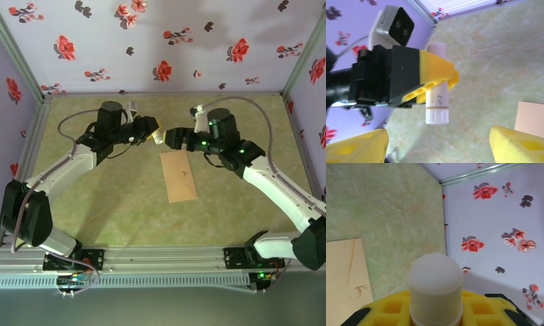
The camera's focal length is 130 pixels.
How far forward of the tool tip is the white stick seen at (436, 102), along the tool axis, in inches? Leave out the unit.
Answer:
1.8
